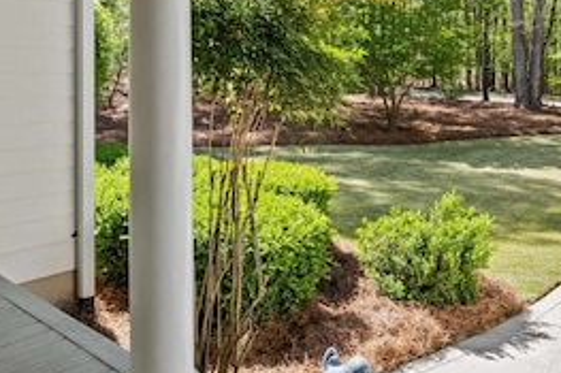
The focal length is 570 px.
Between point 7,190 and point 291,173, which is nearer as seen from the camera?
point 7,190

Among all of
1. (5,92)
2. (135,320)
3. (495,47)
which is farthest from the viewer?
(495,47)

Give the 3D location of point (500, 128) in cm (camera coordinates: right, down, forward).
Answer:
(422, -117, 1097)

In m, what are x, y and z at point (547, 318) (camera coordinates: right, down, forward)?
(1.92, 0.90, 4.37)

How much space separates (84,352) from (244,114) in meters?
1.29

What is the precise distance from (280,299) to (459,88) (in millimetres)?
9515

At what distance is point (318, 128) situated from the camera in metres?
10.0

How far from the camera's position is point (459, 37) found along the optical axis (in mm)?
10211

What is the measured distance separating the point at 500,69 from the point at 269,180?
37.0 feet

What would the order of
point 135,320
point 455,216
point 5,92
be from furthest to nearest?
point 455,216
point 5,92
point 135,320

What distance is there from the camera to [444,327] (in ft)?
13.9

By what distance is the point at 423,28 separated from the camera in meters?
9.81

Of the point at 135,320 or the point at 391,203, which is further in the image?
the point at 391,203

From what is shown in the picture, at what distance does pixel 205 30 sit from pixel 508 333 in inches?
119

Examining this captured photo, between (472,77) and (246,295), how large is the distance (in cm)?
1153

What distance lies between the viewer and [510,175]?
814 cm

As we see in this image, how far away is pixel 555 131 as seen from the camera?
1083 centimetres

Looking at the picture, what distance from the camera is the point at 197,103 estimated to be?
7.52 m

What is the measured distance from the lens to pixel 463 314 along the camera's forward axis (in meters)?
4.39

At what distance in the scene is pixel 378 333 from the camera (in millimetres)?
4160

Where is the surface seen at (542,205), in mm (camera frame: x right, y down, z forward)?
(3058, 169, 6833)

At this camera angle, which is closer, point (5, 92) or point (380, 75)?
point (5, 92)

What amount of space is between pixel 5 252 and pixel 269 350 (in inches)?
71.3
